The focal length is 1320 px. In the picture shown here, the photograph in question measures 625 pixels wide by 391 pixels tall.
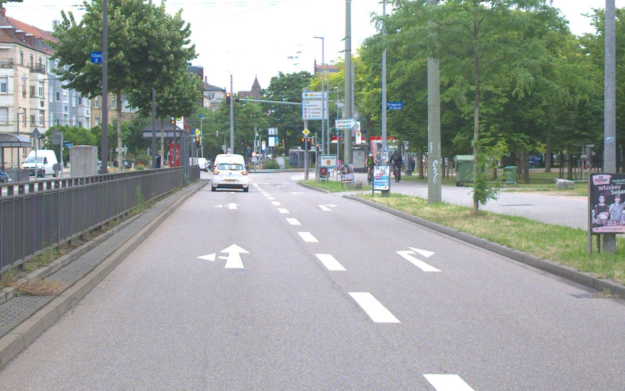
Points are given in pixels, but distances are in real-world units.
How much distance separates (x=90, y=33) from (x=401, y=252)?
15.4 metres

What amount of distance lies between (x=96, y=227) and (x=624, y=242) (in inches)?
309

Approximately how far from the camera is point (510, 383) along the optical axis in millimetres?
9069

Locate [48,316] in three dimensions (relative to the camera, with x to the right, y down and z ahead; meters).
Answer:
(-2.21, 1.01, 11.05)

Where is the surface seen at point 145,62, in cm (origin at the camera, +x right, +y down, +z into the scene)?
(-425, -335, 3354)

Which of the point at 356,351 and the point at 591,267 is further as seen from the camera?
the point at 591,267

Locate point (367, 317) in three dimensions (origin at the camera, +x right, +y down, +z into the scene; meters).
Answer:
(0.53, 1.16, 12.68)

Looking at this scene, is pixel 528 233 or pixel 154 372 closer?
pixel 154 372

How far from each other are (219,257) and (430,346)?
897 centimetres

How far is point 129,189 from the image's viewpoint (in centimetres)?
2589

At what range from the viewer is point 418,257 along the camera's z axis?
66.2ft

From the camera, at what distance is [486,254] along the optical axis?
21.3 metres

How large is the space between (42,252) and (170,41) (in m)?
19.2

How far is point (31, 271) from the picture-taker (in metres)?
13.7

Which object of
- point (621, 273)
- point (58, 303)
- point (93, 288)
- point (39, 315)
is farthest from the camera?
point (621, 273)

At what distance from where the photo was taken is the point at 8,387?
8.27m

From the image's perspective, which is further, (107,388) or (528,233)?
(528,233)

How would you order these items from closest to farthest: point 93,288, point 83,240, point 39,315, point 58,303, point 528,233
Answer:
1. point 39,315
2. point 58,303
3. point 93,288
4. point 83,240
5. point 528,233

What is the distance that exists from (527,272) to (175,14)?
18243 millimetres

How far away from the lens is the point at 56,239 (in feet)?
52.4

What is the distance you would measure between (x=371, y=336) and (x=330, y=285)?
445cm

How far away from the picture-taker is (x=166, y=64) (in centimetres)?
3346

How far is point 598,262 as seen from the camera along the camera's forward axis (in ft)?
59.0
